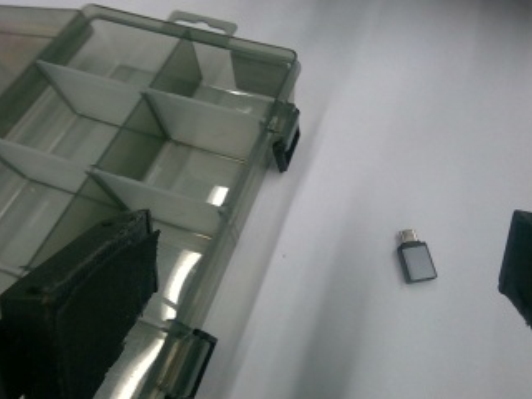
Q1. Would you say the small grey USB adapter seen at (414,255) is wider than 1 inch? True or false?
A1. false

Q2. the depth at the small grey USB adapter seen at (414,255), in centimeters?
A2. 17.4 centimeters

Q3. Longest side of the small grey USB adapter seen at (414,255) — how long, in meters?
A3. 0.025 meters

